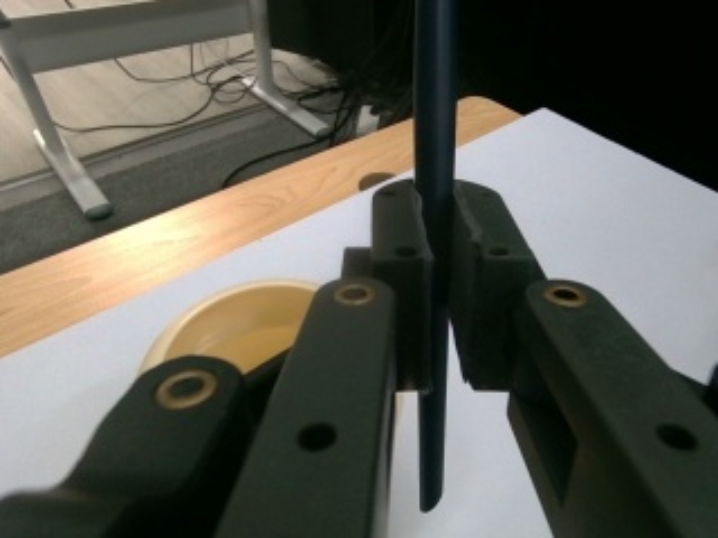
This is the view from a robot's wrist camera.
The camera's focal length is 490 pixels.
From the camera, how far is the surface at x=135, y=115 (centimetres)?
183.7
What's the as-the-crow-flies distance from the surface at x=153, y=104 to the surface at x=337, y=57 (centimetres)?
72.8
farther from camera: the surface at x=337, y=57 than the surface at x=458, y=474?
yes
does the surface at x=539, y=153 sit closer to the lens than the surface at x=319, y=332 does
no
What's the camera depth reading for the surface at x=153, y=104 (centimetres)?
191.0
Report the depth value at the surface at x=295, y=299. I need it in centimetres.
22.3
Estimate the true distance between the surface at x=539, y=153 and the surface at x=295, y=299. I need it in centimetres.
37.6
